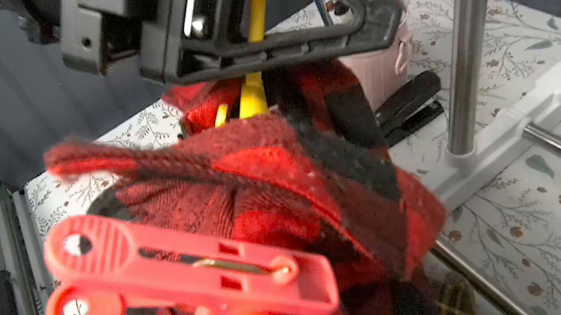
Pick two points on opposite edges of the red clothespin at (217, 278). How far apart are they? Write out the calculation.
True span ≈ 5.5 cm
Opposite edges: (56, 278), (335, 279)
Span in the image = √((335 − 56)² + (279 − 278)²) = 279 px
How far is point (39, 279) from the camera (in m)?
0.532
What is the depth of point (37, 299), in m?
0.518
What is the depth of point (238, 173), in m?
0.103
